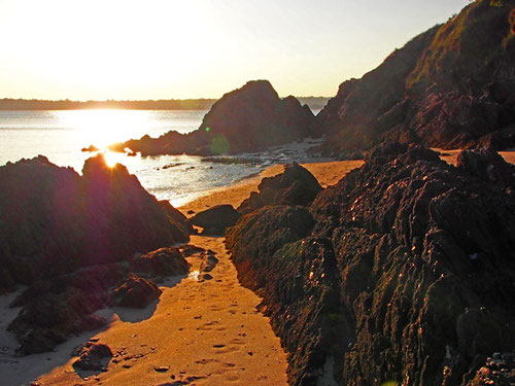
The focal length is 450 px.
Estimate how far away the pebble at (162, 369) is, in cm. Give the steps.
Edge pixels: (154, 369), (169, 369)
Real size ~ 26.6 cm
Size in the image = 169 - 154 = 15 px
Depth = focal length * real size / size in the image = 450 * 26.6 / 15 = 798.0 cm
